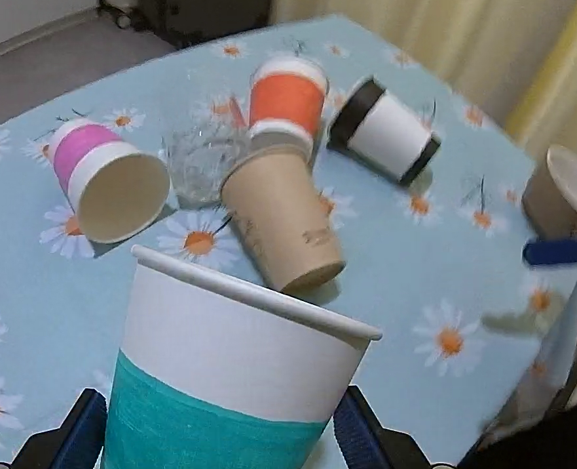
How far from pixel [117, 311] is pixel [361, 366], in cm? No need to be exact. around 17 cm
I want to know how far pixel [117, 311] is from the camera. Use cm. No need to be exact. around 26 cm
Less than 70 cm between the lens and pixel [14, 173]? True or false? true
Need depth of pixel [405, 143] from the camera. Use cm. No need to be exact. around 35 cm
